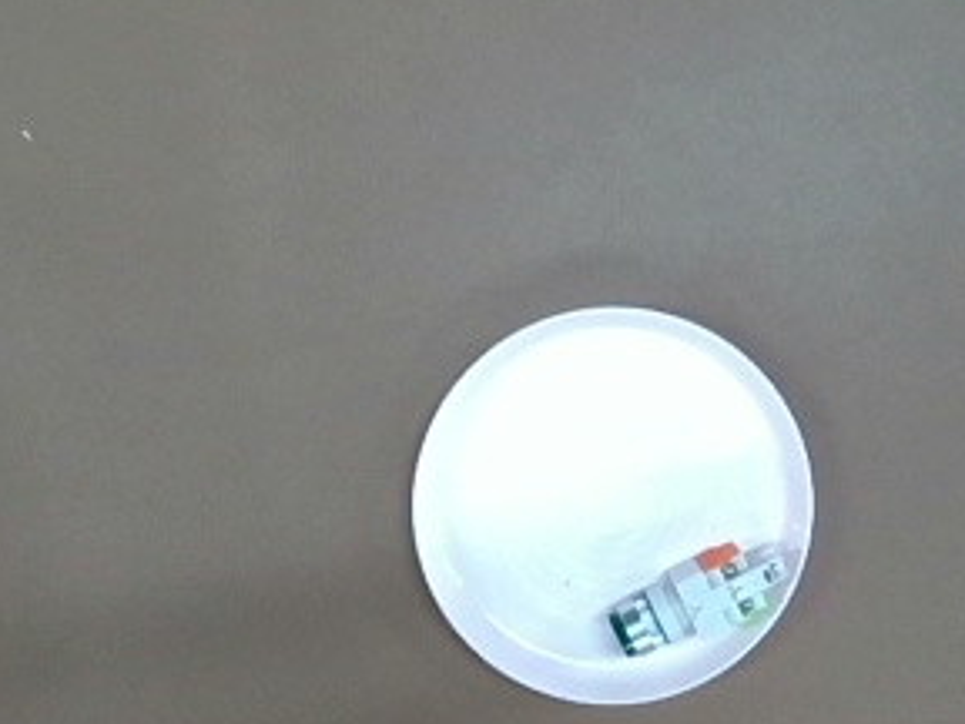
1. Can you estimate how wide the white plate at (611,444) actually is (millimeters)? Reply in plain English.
About 184 mm, judging by the image.
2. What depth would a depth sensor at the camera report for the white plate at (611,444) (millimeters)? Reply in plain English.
Roughly 605 mm from the viewpoint.
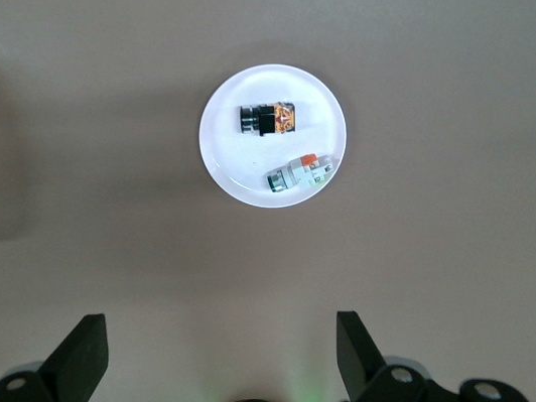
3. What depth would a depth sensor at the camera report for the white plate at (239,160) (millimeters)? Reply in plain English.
Roughly 515 mm from the viewpoint.
